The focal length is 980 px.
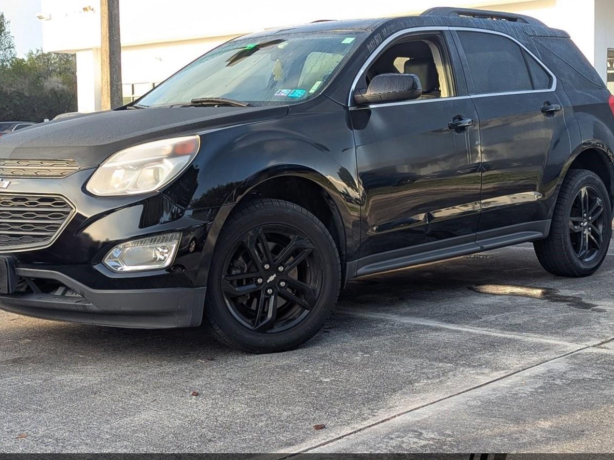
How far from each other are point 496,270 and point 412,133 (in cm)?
239

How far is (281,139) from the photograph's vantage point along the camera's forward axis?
206 inches

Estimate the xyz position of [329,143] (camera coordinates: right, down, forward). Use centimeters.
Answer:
(12, -48, 544)

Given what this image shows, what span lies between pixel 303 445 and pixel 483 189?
302 centimetres

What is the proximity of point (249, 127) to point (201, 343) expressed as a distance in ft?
4.05

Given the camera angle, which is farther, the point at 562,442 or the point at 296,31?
the point at 296,31

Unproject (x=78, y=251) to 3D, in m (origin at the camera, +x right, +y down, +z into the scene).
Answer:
(-1.13, 0.11, 4.81)

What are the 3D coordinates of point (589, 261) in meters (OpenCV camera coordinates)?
(2.10, 0.23, 7.40)

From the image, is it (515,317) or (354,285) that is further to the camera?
(354,285)

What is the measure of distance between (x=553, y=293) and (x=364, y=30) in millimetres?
2261

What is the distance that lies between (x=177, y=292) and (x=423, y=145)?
1.94 meters

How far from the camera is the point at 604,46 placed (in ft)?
80.3

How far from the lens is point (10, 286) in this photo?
196 inches

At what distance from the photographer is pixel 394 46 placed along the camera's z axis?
6.24 meters

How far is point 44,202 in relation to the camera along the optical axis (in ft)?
16.3

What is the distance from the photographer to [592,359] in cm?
500

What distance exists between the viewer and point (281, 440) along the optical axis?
151 inches

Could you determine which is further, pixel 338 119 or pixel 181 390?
pixel 338 119

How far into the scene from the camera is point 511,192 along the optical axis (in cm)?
658

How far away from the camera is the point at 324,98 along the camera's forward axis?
5576 millimetres

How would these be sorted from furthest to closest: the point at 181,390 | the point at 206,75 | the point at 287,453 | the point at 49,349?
the point at 206,75 > the point at 49,349 > the point at 181,390 > the point at 287,453

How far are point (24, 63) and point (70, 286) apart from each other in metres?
77.7

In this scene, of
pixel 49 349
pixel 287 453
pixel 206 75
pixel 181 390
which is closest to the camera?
pixel 287 453
